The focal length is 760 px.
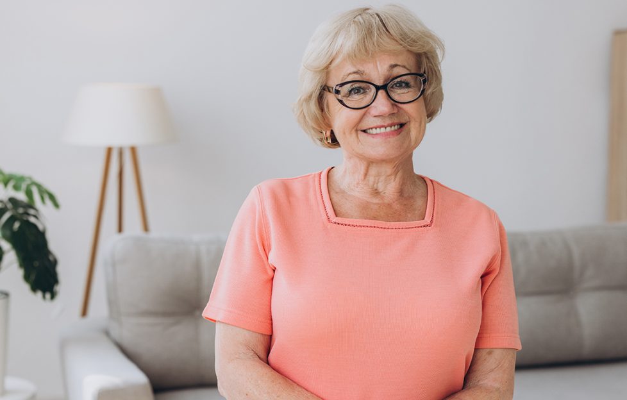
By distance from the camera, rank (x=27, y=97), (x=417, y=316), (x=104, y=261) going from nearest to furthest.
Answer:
(x=417, y=316) → (x=104, y=261) → (x=27, y=97)

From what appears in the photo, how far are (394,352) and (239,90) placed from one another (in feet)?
7.49

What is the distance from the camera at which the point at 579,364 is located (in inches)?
111

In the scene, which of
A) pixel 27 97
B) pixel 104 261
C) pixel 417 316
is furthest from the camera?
pixel 27 97

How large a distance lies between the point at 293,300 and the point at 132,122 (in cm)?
176

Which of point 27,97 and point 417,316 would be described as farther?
point 27,97

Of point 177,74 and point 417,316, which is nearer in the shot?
point 417,316

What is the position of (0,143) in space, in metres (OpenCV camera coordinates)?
(-1.30, -0.24, 3.17)

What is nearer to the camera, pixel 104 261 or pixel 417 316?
pixel 417 316

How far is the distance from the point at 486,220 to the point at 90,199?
7.43 feet

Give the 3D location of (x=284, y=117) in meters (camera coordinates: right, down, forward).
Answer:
(-0.13, -0.38, 3.50)

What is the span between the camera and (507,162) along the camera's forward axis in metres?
3.83

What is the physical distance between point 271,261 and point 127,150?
2.10 metres

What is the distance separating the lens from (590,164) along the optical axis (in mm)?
3949

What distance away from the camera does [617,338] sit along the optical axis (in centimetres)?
278

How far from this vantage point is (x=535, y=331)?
8.85 ft

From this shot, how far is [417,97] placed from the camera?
56.2 inches

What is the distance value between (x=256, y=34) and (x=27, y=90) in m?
1.01

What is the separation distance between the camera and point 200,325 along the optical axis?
2.52m

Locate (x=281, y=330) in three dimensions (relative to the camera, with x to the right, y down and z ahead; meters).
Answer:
(-0.06, 0.23, 1.36)

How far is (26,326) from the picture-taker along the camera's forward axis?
329 centimetres

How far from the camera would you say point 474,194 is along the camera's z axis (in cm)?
380

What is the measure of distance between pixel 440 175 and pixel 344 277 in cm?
247
